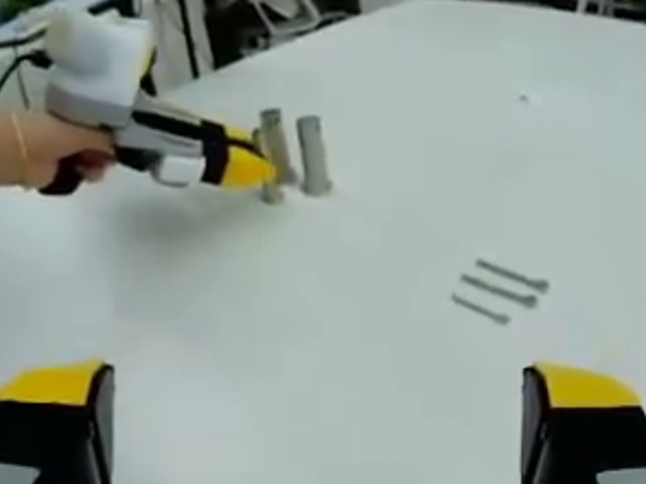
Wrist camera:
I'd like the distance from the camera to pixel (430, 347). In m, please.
Approx. 0.250 metres.
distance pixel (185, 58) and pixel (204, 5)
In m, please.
Approx. 0.431 metres.
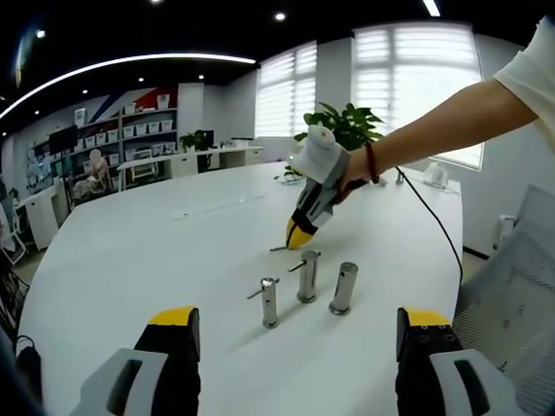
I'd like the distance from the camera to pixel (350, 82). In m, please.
Approx. 2.305 metres.
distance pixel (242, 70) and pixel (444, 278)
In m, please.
Approx. 5.554 metres.
